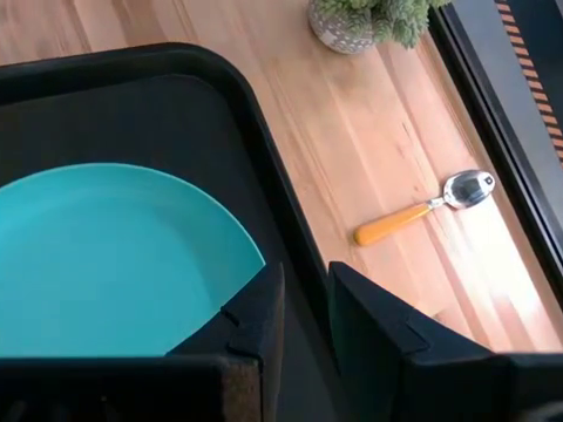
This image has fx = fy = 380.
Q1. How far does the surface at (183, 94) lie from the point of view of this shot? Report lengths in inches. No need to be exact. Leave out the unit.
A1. 14

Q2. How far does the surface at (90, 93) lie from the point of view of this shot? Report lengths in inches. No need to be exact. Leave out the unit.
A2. 13

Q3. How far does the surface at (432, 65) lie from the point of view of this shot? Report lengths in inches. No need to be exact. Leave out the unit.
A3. 19

